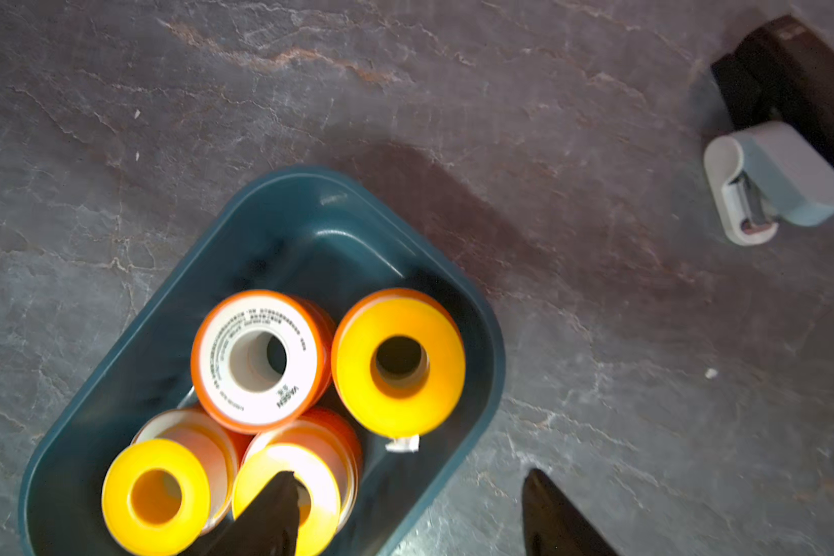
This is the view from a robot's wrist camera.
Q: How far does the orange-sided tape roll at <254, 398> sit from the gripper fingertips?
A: 11.7cm.
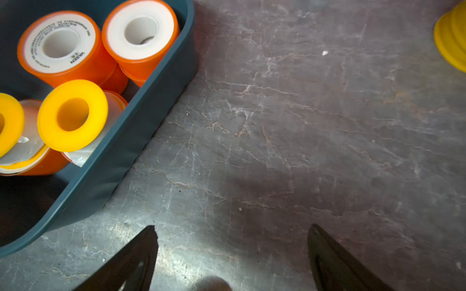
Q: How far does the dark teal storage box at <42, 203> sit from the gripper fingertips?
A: 19.5cm.
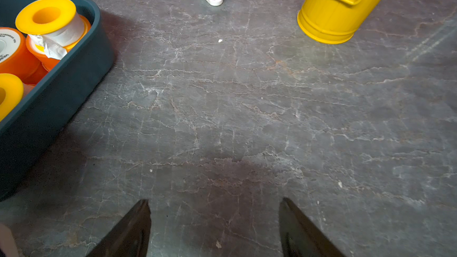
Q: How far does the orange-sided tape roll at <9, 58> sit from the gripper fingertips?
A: 26.3cm.
